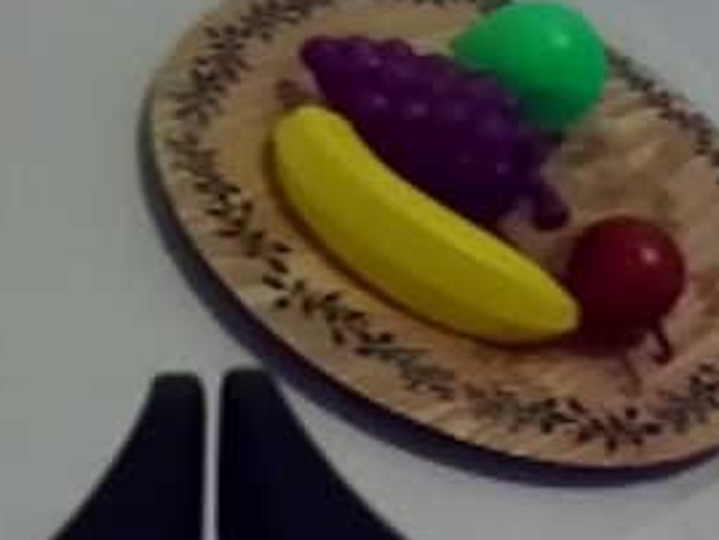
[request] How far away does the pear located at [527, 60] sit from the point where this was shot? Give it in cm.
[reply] About 47.6 cm
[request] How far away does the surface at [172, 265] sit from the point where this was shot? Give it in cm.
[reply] About 39.4 cm
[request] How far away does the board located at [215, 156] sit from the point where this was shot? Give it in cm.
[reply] About 43.2 cm
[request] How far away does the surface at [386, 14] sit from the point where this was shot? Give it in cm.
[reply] About 55.4 cm
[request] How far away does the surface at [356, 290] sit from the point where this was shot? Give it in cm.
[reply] About 40.0 cm
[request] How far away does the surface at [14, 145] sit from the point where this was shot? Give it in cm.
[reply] About 41.7 cm
